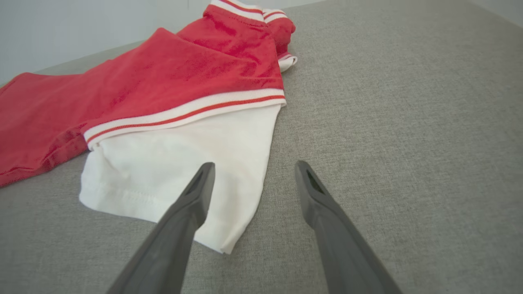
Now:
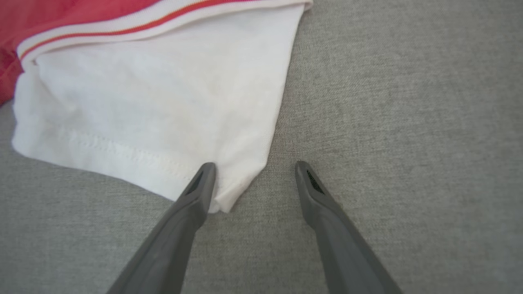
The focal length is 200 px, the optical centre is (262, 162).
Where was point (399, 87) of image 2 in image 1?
[343, 163]
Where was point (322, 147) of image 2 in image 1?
[295, 203]
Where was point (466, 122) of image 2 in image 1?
[387, 185]
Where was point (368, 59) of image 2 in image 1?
[323, 145]
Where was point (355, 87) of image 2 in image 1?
[315, 163]
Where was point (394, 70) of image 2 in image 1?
[339, 152]
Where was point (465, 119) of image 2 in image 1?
[386, 183]
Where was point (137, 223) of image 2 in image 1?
hidden
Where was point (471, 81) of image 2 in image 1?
[389, 158]
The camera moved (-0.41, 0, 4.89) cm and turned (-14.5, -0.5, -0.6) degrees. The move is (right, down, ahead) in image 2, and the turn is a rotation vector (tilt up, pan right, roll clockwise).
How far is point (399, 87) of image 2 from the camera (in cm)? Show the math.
In image 1: (343, 163)
Lens distortion: small
Corrected for the turn = (343, 163) rotated by (14.5, 0.5, 0.6) degrees = (348, 112)
Disparity in x = 348 − 399 = -51 px
Pixels from centre = 348 − 262 = 86 px
Depth = (focal length × move right − pixels from centre × move ahead) ÷ disparity = (200 × (-0.41) − 86 × 4.89) ÷ (-51) = (-82 − 420.54) ÷ (-51) = -502.54 ÷ (-51) = 9.9 cm
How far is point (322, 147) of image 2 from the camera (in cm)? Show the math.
In image 1: (295, 203)
Lens distortion: small
Corrected for the turn = (295, 203) rotated by (14.5, 0.5, 0.6) degrees = (296, 152)
Disparity in x = 296 − 322 = -26 px
Pixels from centre = 296 − 262 = 34 px
Depth = (focal length × move right − pixels from centre × move ahead) ÷ disparity = (200 × (-0.41) − 34 × 4.89) ÷ (-26) = (-82 − 166.26) ÷ (-26) = -248.26 ÷ (-26) = 9.5 cm
